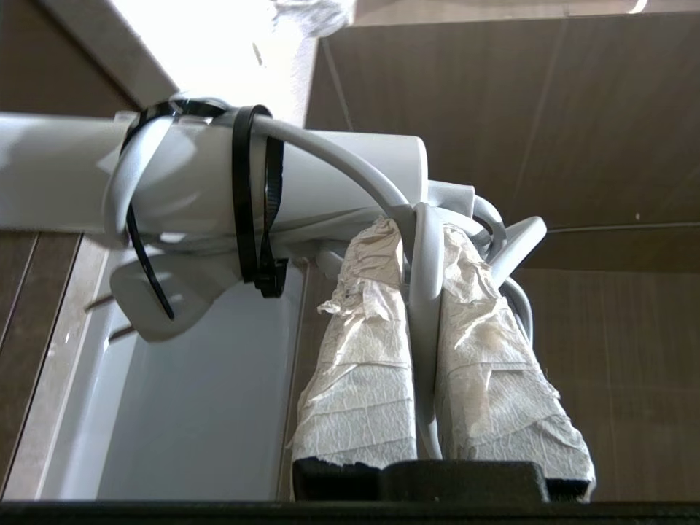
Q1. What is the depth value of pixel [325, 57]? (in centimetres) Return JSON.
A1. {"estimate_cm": 64}

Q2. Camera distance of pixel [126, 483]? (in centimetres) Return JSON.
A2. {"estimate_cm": 61}

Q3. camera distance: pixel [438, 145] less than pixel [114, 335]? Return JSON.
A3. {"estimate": false}

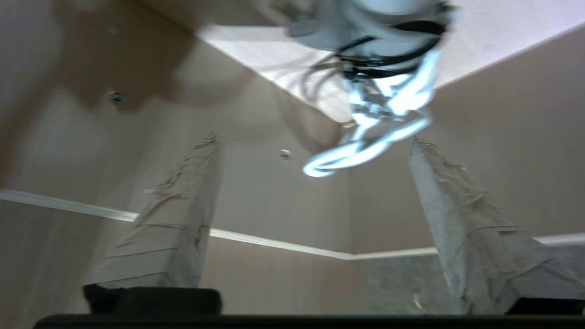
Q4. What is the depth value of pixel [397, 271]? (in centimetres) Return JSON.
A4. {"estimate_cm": 33}

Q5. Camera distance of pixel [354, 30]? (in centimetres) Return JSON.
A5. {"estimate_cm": 15}

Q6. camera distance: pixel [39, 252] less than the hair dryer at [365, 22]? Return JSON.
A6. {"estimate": true}

